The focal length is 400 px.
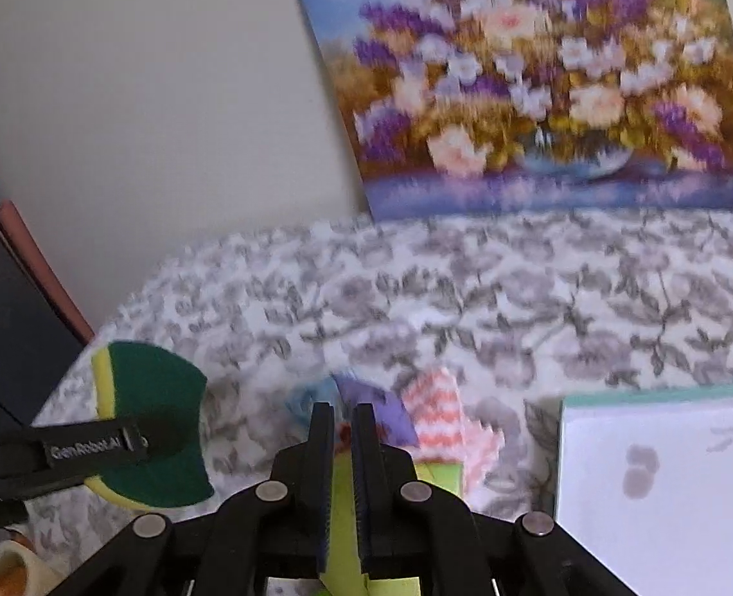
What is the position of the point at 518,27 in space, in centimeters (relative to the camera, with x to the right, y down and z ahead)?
(19.5, -33.3, 37.9)

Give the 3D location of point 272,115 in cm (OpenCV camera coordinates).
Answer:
(-15.2, -30.7, 59.9)

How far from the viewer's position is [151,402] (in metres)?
0.193

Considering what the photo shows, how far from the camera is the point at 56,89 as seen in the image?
65.3 centimetres

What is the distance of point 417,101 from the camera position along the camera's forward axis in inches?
19.05

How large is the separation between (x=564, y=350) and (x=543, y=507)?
0.497 ft

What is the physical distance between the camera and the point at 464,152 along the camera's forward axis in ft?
1.653

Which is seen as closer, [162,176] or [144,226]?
[162,176]

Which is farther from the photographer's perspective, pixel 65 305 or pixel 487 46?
pixel 65 305

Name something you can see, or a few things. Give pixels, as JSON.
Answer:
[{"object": "thin lime green cloth", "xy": [352, 564]}, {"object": "purple cloth", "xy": [381, 409]}]

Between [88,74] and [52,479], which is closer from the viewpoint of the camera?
[52,479]

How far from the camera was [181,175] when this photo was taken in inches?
28.89

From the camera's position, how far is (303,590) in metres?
0.235

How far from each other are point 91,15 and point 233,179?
0.518 m

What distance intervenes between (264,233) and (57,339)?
3.833ft

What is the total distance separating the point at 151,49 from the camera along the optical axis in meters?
0.551

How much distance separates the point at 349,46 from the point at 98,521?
0.675 metres

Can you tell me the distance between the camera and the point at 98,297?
47.13 inches
